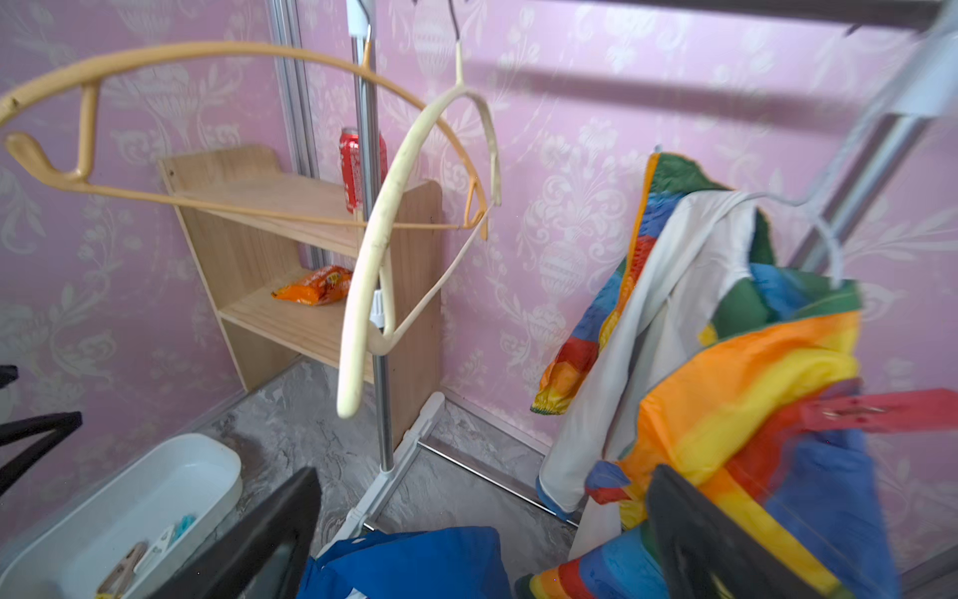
Input: Is the rainbow jacket at (726, 362) on the left or right of the gripper as seen in the photo? Tell me briefly.
Output: From what I can see, right.
Input: how much further forward from the jaw tips to the rainbow jacket at (726, 362)
[inches] Tell me briefly.
Output: Roughly 3.9 inches.
